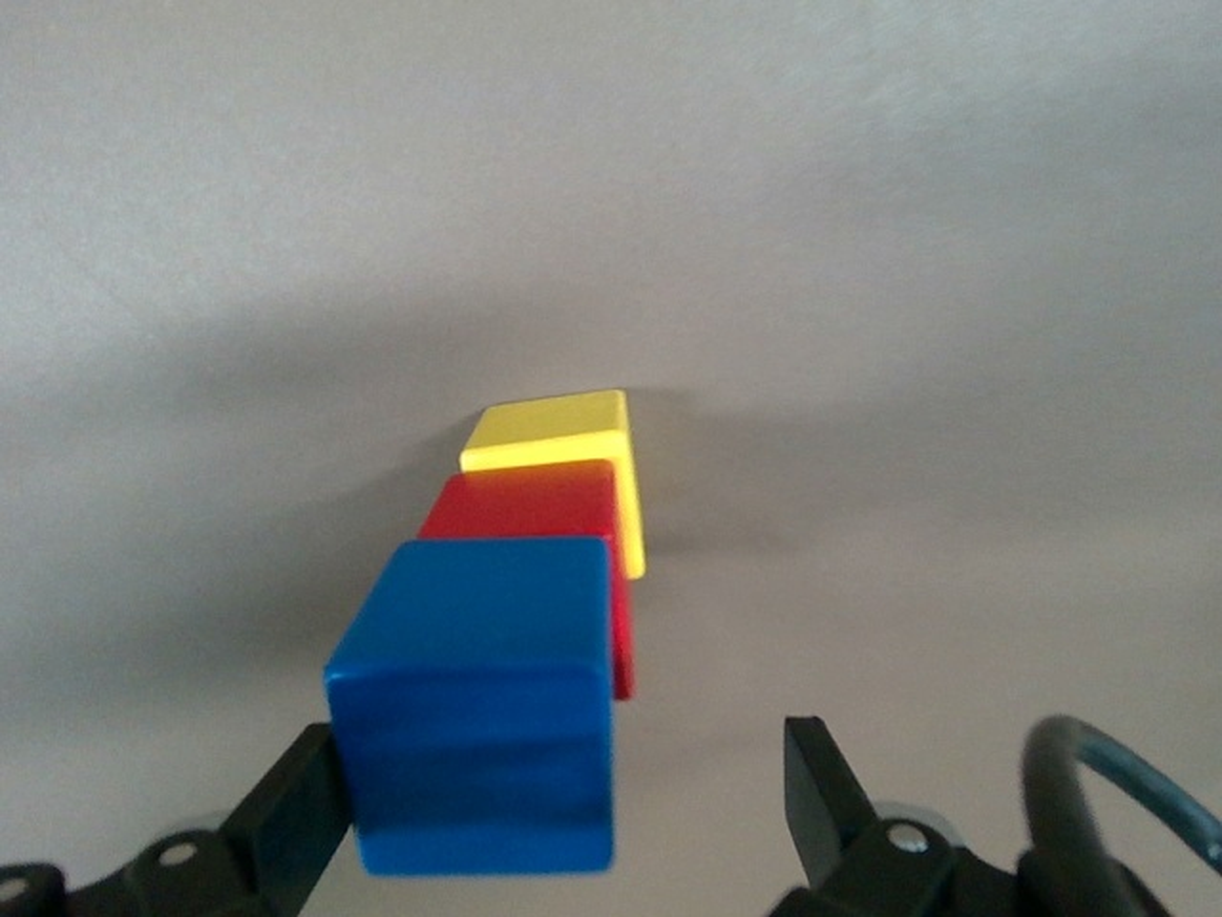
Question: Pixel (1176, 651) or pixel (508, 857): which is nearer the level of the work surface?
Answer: pixel (1176, 651)

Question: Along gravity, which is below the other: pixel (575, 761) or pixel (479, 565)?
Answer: pixel (479, 565)

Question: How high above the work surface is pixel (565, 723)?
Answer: 14.3 cm

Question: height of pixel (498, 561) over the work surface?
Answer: 10.7 cm

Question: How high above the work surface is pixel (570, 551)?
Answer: 10.5 cm

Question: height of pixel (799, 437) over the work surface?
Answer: 0.0 cm

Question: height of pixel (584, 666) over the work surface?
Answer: 14.2 cm

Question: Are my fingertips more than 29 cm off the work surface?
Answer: no

